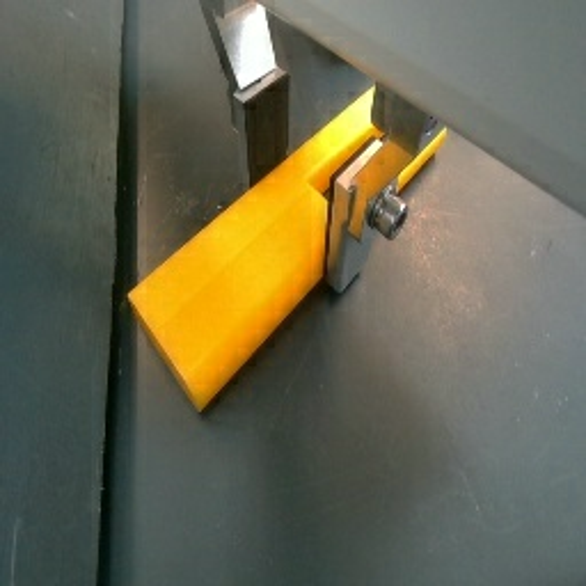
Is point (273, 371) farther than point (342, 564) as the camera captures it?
Yes

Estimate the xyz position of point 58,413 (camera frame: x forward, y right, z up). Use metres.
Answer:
(0.098, -0.063, -0.025)

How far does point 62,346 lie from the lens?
106 mm

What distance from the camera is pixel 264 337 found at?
0.13 meters

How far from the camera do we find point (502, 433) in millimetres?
120

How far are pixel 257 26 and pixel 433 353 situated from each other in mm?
107

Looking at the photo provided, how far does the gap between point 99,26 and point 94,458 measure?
169 millimetres

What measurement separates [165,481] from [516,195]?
0.584 ft

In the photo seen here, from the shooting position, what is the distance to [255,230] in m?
0.13

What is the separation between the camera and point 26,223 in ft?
0.37

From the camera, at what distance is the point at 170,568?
10.0 centimetres

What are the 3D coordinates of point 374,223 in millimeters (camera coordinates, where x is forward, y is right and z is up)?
(116, 29, 17)

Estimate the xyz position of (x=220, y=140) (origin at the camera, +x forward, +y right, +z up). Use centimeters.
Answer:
(17.8, -3.3, 5.7)

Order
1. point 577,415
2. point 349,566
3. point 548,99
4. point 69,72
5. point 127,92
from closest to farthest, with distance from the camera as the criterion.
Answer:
1. point 548,99
2. point 349,566
3. point 577,415
4. point 69,72
5. point 127,92

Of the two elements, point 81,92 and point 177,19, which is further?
point 177,19

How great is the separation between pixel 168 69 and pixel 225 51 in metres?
0.10

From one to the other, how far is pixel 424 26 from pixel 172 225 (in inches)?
4.73

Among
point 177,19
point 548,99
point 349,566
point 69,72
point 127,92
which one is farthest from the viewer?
point 177,19

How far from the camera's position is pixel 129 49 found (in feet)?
0.69

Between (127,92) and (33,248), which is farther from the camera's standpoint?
(127,92)

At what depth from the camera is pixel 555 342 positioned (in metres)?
0.14

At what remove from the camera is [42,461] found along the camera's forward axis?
0.09 m

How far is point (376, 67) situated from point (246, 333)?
0.07 meters
